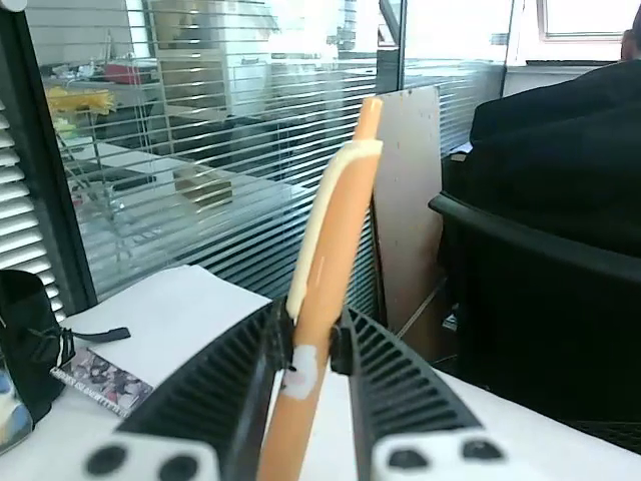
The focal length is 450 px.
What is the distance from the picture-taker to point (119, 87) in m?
0.701

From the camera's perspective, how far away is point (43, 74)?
0.606 metres

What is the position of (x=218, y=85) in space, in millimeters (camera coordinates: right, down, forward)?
(-209, -293, 856)

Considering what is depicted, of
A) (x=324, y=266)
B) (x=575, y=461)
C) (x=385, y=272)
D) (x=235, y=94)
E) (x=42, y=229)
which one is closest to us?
(x=324, y=266)

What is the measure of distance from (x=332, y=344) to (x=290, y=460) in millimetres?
38

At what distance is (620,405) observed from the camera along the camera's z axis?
508mm

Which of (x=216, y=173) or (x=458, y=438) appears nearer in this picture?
(x=458, y=438)

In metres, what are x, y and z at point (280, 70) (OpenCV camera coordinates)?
(-0.105, -0.370, 0.984)

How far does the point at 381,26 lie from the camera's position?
4.154 ft

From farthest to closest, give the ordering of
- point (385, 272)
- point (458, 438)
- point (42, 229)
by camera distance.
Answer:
point (385, 272) > point (42, 229) > point (458, 438)

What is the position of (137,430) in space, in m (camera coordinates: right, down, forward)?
(-0.034, 0.034, 0.081)

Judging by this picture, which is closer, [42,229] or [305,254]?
[305,254]

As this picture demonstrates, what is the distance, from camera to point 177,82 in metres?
0.783

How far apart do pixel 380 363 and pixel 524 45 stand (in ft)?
9.258

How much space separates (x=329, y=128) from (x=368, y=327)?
1.092m

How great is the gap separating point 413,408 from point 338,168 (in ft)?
0.216

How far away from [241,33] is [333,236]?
0.862 m

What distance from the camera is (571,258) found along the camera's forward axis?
17.49 inches

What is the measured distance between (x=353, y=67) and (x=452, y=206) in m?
0.765

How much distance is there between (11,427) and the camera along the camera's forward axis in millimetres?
433

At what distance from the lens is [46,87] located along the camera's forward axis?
2.012ft

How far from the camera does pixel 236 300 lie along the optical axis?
2.226 feet

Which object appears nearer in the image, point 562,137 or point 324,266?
point 324,266
